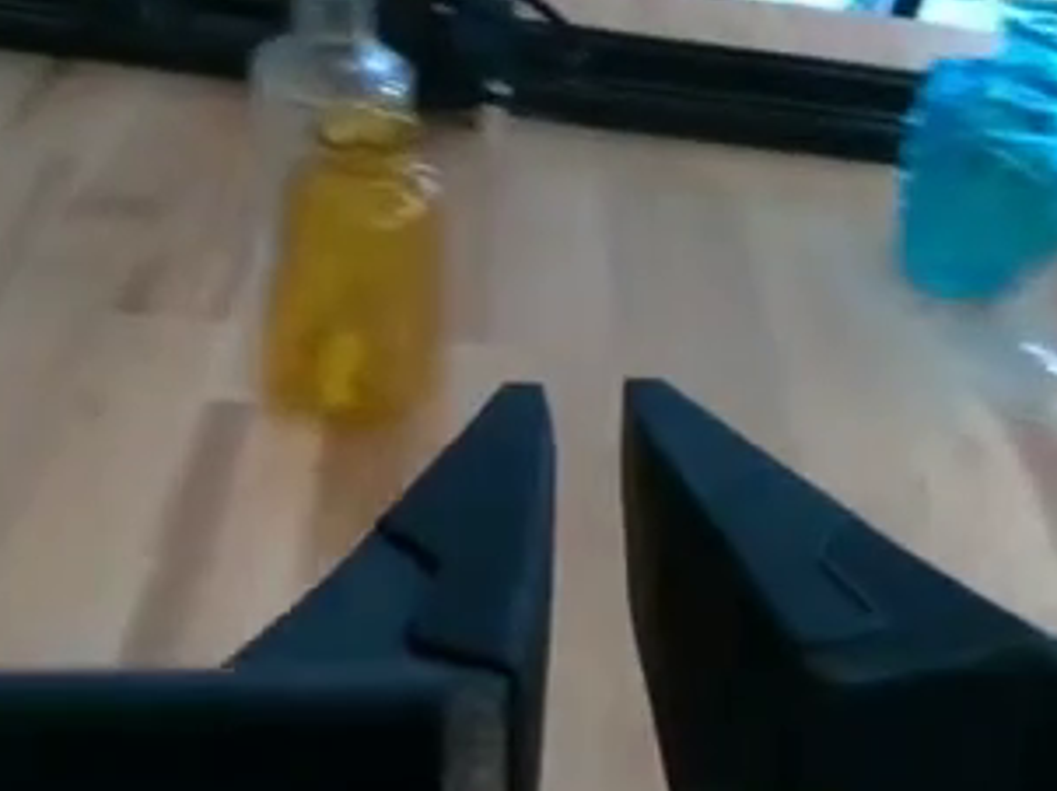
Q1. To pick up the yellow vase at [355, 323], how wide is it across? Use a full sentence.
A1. The span of the yellow vase at [355, 323] from edge to edge is 55 mm.

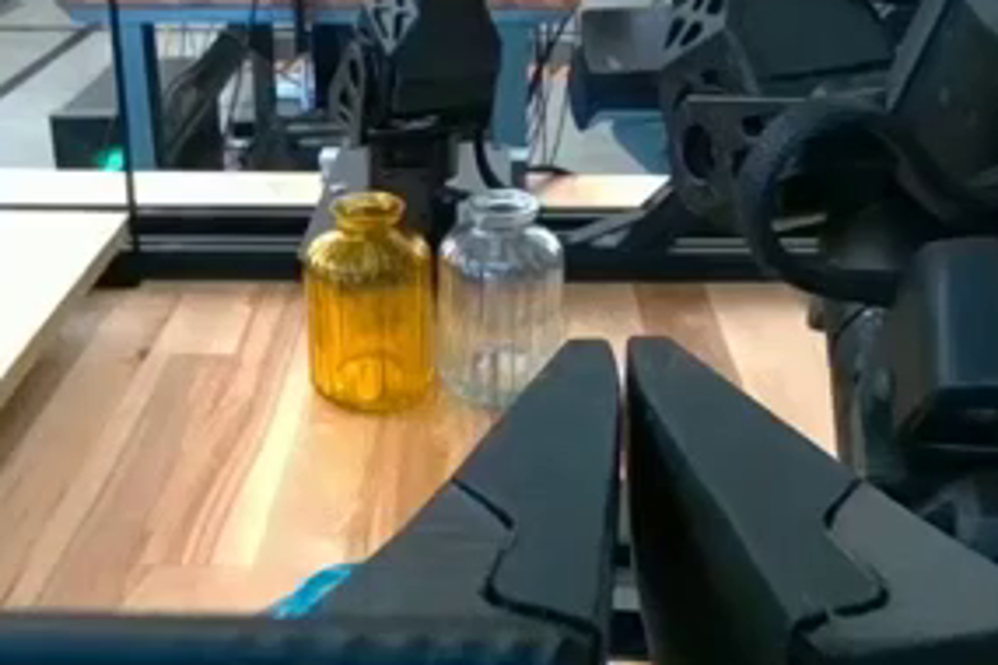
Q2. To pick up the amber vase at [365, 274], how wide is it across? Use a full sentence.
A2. The span of the amber vase at [365, 274] from edge to edge is 57 mm.

